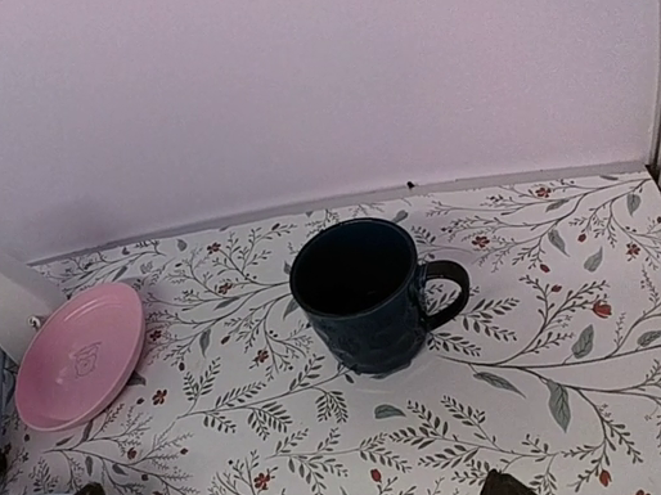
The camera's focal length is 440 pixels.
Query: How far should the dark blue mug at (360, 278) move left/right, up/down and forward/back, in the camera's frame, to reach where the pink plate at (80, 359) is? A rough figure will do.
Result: 30 cm to the left, 9 cm down, 13 cm forward
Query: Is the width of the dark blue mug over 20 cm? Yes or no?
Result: No
